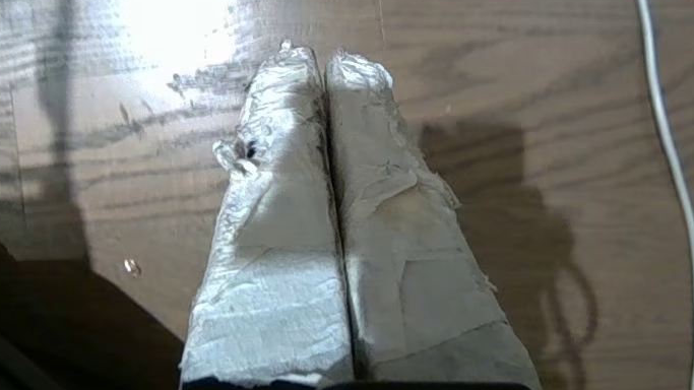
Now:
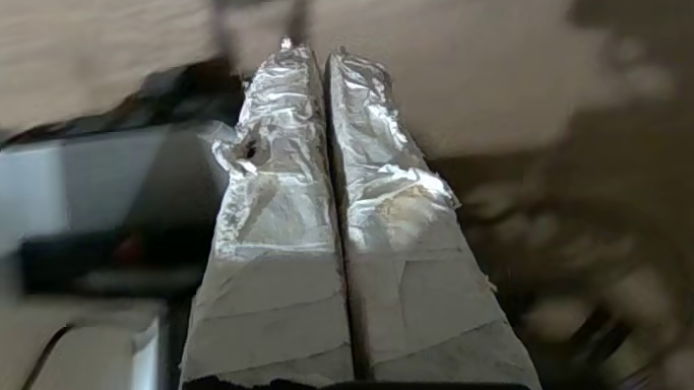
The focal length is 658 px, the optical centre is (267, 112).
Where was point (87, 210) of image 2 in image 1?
out of view
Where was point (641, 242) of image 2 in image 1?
out of view
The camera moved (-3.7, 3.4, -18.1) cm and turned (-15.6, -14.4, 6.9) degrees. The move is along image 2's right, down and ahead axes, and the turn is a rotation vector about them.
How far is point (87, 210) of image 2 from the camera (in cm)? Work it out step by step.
Same point in image 1: out of view, so can't triangulate
Estimated depth: about 63.0 cm
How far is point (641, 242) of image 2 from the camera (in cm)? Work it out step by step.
Same point in image 1: out of view, so can't triangulate
Estimated depth: about 77.4 cm
